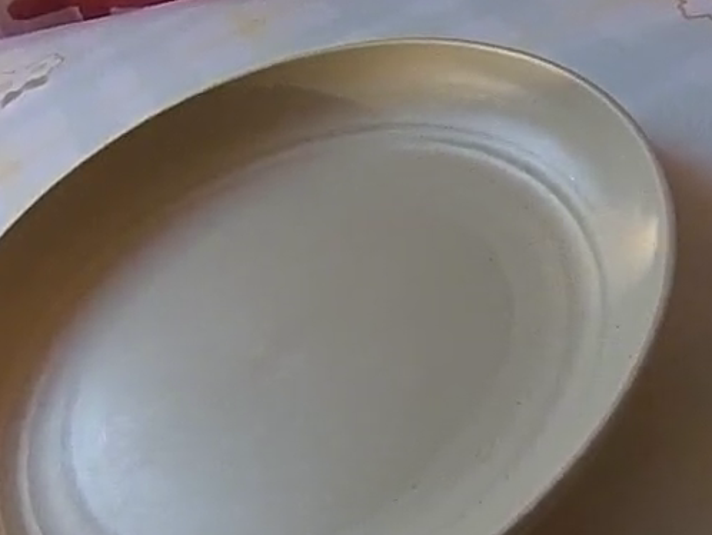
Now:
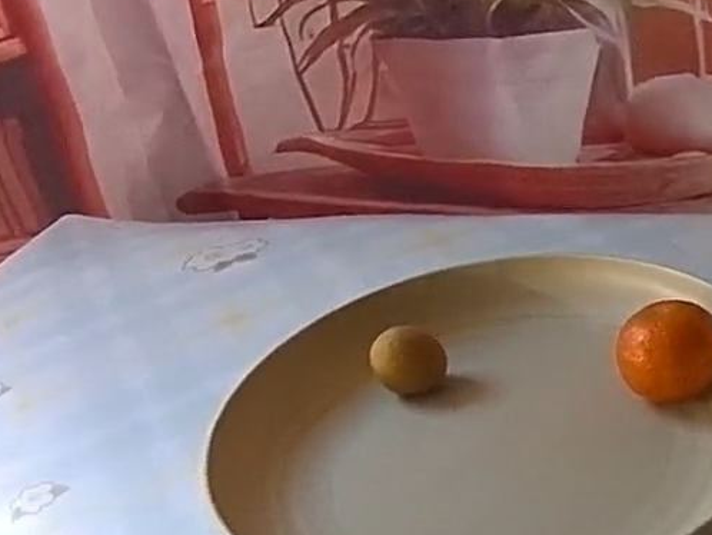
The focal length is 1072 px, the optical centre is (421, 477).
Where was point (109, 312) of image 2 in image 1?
out of view
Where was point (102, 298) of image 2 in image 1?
out of view
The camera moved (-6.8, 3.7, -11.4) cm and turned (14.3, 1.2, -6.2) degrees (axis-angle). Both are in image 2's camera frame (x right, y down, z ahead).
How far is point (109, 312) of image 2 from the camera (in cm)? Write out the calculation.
In image 1: out of view, so can't triangulate
Depth by eye ≈ 55.3 cm
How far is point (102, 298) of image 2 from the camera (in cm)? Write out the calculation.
In image 1: out of view, so can't triangulate
Depth by eye ≈ 56.9 cm
